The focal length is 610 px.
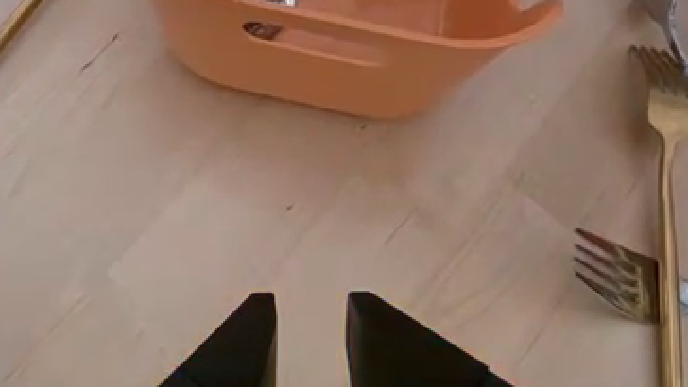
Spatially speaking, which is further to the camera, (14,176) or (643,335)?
(643,335)

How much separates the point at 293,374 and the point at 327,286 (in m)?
0.035

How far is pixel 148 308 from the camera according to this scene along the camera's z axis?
8.38 inches

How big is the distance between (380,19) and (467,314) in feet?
0.421

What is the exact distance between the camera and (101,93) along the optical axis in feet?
0.769

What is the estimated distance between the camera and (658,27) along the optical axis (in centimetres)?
30.5

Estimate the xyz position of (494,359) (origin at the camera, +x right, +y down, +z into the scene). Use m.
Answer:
(0.055, 0.062, 0.237)

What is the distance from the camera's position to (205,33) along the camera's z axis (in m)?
0.195

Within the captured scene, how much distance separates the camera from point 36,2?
0.239 m

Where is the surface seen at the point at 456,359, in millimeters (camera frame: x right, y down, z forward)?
(14, 21, 81)

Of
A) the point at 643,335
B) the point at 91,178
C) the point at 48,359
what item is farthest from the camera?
the point at 643,335

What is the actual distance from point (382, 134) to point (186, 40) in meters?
0.090

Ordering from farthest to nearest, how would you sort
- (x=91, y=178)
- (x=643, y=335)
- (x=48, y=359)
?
(x=643, y=335)
(x=91, y=178)
(x=48, y=359)

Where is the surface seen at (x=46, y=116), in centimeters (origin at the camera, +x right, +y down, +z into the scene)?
(-11.7, -3.1, 22.6)

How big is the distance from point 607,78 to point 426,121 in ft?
0.288

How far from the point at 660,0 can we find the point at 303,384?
23.8cm

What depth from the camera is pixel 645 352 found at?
0.251 m

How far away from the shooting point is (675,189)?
0.912 ft

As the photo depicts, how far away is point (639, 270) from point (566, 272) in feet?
0.099

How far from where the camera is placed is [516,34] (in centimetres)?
18.5

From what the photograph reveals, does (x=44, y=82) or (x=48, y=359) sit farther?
(x=44, y=82)

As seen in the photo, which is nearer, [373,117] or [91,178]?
[91,178]

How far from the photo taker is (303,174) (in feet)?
0.797
